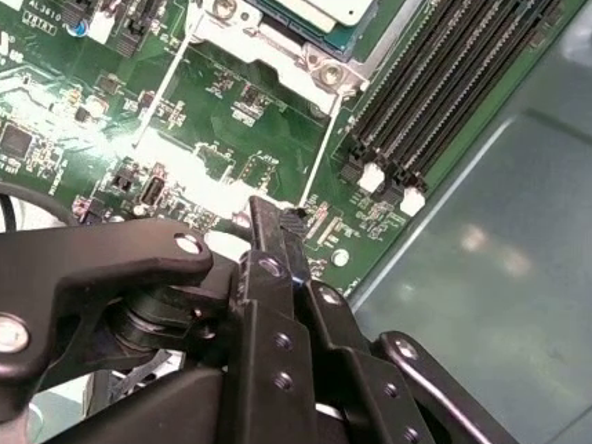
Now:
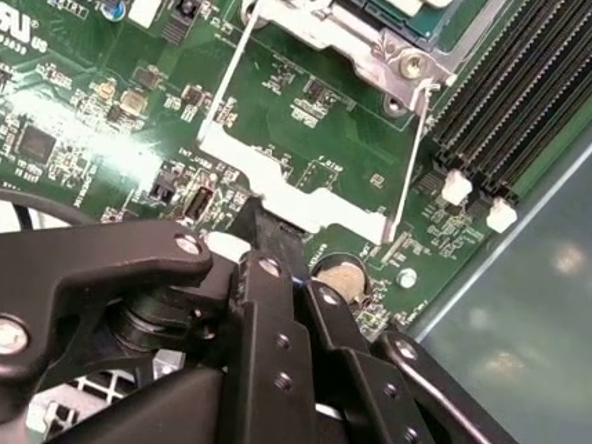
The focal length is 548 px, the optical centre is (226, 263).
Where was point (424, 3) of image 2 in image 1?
[337, 22]
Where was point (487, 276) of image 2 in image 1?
[409, 255]
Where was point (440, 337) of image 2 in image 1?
[372, 309]
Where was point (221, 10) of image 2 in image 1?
[169, 27]
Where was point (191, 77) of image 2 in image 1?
[145, 84]
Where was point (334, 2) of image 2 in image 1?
[262, 21]
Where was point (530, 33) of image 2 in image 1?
[430, 46]
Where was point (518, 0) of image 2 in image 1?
[419, 19]
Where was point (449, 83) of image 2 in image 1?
[363, 88]
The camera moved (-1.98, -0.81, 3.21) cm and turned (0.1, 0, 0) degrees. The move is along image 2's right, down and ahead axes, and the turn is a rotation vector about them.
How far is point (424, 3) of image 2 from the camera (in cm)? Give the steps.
In image 1: (337, 22)
Lens distortion: small
Corrected for the turn = (337, 22) rotated by (-0.1, 0, 0) degrees = (337, 23)
Disparity in x = 337 - 424 = -87 px
Pixels from centre = 337 - 226 = 111 px
Depth = (focal length * move right - pixels from centre * move ahead) / disparity = (548 * (-1.98) - 111 * 3.21) / (-87) = (-1085.04 - 356.31) / (-87) = -1441.35 / (-87) = 16.6 cm
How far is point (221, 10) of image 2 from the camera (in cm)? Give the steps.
In image 1: (169, 27)
Lens distortion: small
Corrected for the turn = (169, 27) rotated by (-0.1, 0, 0) degrees = (169, 28)
Disparity in x = 169 - 221 = -52 px
Pixels from centre = 169 - 226 = -57 px
Depth = (focal length * move right - pixels from centre * move ahead) / disparity = (548 * (-1.98) - (-57) * 3.21) / (-52) = (-1085.04 - (-182.97)) / (-52) = -902.07 / (-52) = 17.3 cm
